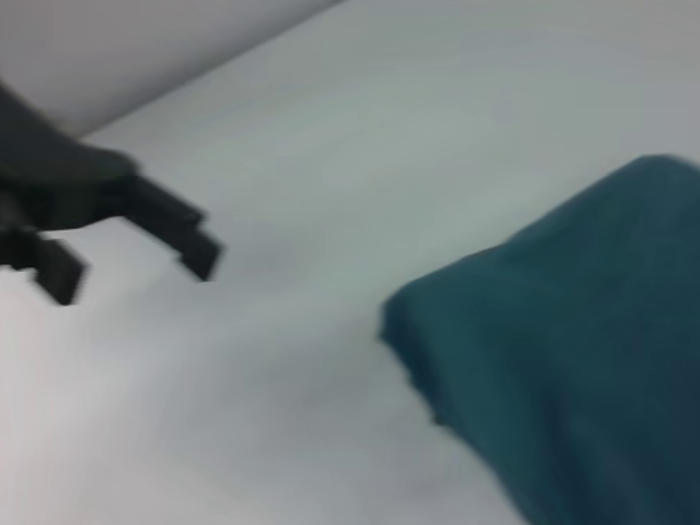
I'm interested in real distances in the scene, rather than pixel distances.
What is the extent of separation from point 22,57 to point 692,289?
54.4cm

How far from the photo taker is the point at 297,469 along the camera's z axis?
438mm

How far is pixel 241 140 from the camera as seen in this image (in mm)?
676

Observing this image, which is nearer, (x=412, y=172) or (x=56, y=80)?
(x=412, y=172)

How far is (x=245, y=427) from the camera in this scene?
1.537 feet

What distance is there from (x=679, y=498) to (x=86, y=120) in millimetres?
589

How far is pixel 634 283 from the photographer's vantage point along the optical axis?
0.45 m

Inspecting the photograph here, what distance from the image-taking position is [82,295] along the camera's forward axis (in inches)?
23.64

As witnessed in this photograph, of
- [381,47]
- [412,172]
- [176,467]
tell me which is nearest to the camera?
[176,467]

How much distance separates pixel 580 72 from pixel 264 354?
0.966 feet

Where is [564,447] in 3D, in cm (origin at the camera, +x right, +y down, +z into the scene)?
(9.7, 8.3, 39.1)

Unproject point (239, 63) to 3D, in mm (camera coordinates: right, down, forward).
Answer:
(-97, -176, 766)

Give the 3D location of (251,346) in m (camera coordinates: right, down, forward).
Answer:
(-0.058, 0.049, 0.510)

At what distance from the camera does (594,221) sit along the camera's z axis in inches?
19.06

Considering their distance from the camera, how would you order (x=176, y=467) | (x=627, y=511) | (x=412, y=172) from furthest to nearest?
1. (x=412, y=172)
2. (x=176, y=467)
3. (x=627, y=511)

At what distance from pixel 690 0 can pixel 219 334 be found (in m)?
0.41

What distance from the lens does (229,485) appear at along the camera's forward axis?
0.45 metres

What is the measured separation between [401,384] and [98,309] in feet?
0.77

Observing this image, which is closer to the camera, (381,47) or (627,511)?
(627,511)

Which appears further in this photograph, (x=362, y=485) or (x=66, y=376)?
(x=66, y=376)

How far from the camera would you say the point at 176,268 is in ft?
1.92

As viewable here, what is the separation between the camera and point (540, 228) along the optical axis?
493 mm

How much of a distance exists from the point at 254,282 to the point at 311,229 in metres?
0.05
